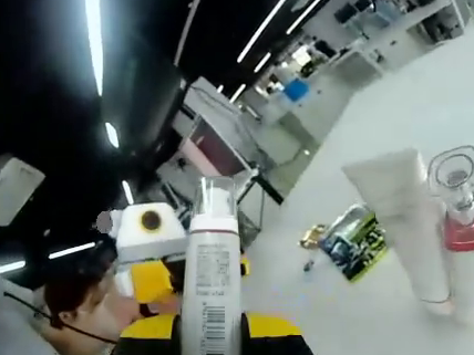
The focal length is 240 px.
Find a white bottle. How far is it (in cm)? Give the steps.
Pixel: (213, 289)
Edges: (183, 283), (240, 284)
Span in pixels = √((240 - 183)² + (284 - 283)²) = 57 px
True span ≈ 2.7 cm
Depth = focal length × true span / span in pixels = 240 × 2.7 / 57 = 11.4 cm
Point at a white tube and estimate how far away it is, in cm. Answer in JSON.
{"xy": [404, 222], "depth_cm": 11.8}
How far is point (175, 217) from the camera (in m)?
0.26
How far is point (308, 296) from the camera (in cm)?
33.4
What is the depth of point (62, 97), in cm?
204.4
